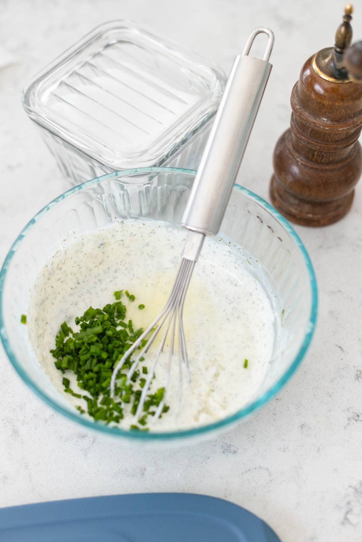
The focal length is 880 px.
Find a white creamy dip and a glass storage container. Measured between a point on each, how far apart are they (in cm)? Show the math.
White creamy dip: at (151, 279), depth ≈ 57.5 cm
Glass storage container: at (124, 103), depth ≈ 60.1 cm
Offset across the image ≈ 12.1 cm
Depth offset = 60.1 − 57.5 = 2.6 cm
Total distance = √(offset across the image² + depth offset²) = √(12.1² + 2.6²) = 12.4 cm
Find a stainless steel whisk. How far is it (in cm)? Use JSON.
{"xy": [205, 206], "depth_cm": 48.3}
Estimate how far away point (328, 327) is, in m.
0.583
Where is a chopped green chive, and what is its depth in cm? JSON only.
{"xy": [101, 361], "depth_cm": 52.5}
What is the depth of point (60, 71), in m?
0.614
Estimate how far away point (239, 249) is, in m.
0.586
